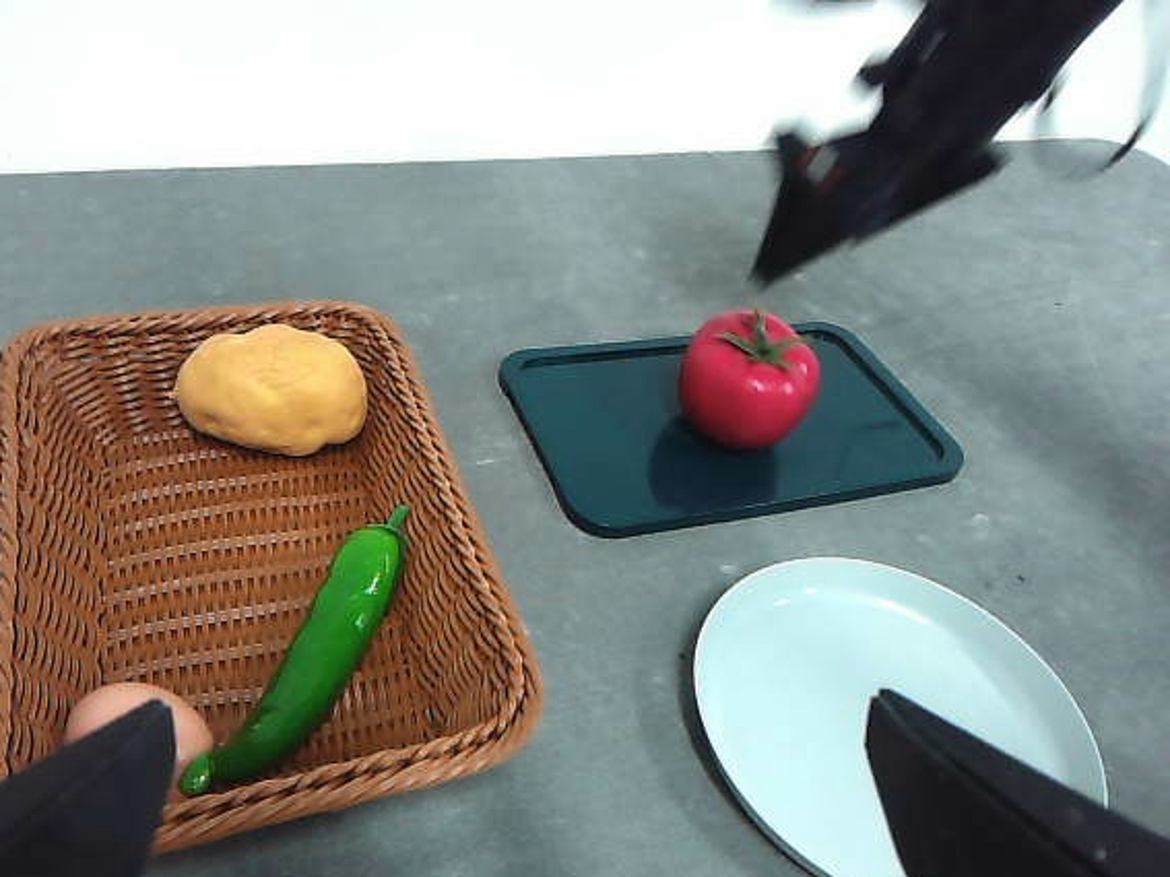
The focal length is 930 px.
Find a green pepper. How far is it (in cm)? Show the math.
Pixel: (351, 603)
Endpoints: (289, 645), (345, 684)
Apparent span = sqrt((345 - 289)^2 + (684 - 645)^2) = 68 px
Actual span ≈ 2.8 cm
Depth = focal length * actual span / apparent span = 930 * 2.8 / 68 = 38.3 cm
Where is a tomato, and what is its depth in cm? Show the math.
Pixel: (750, 376)
Endpoints: (697, 427), (794, 331)
Apparent span = sqrt((794 - 697)^2 + (427 - 331)^2) = 136 px
Actual span ≈ 7.9 cm
Depth = focal length * actual span / apparent span = 930 * 7.9 / 136 = 54.0 cm
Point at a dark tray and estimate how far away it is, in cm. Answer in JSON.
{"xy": [630, 469], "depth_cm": 54.7}
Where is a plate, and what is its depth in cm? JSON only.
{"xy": [809, 634], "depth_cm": 47.4}
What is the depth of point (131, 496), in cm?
47.1
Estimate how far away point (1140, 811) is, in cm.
42.9
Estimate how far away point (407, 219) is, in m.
0.730
